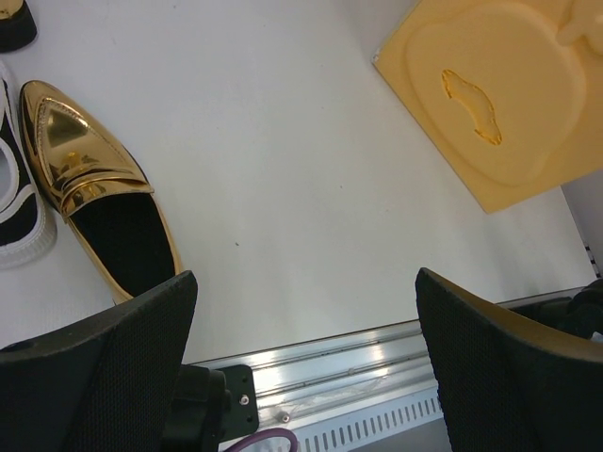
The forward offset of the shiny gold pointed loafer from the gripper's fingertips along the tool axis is 6.2 in.
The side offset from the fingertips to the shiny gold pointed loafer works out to 7.7 in to the left.
